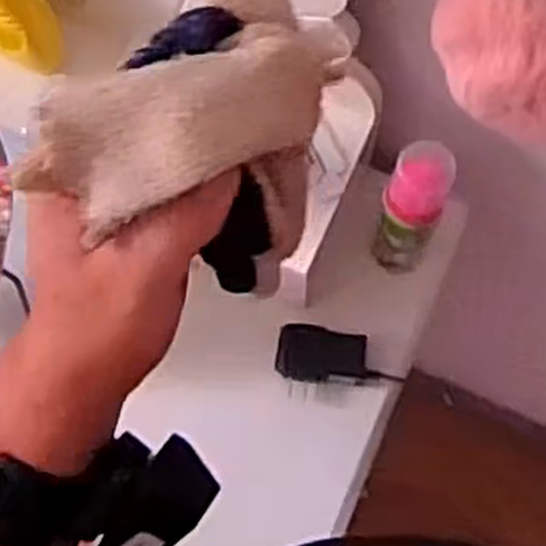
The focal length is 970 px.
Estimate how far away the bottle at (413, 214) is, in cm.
72.2
